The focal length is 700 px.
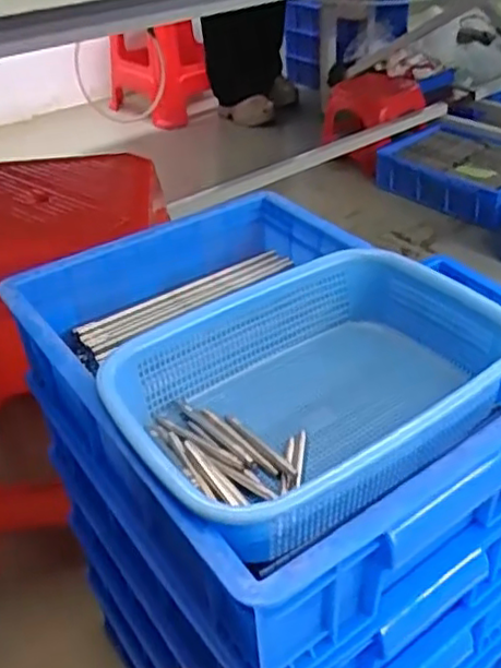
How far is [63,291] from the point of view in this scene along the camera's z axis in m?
0.655

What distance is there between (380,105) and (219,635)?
1.920 meters

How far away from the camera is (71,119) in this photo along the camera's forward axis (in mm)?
2252

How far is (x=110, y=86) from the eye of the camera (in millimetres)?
2366

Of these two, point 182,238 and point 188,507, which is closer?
point 188,507

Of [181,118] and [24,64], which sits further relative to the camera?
[181,118]

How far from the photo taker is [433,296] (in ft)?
1.902

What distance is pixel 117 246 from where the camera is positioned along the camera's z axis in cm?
67.5

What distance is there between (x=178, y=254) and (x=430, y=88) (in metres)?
1.805

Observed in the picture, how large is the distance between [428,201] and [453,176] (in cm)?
9.1

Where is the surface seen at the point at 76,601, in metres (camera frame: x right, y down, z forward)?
(-0.227, 0.350, 0.949)

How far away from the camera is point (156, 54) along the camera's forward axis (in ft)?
7.226

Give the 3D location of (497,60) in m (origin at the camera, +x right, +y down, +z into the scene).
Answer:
(0.898, -0.995, 2.446)

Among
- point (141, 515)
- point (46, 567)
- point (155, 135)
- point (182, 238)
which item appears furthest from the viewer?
point (155, 135)

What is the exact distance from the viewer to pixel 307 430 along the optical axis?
0.535 metres

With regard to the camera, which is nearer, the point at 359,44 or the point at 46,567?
the point at 46,567

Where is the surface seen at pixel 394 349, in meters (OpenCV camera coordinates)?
(0.124, 0.013, 0.596)

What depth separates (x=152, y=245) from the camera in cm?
69.5

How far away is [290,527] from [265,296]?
21.7 cm

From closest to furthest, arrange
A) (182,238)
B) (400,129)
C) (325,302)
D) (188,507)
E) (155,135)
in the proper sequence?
(188,507) < (325,302) < (182,238) < (400,129) < (155,135)

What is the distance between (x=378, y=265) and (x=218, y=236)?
20.3cm

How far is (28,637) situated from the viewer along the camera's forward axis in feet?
3.113

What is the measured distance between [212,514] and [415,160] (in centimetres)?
168.2
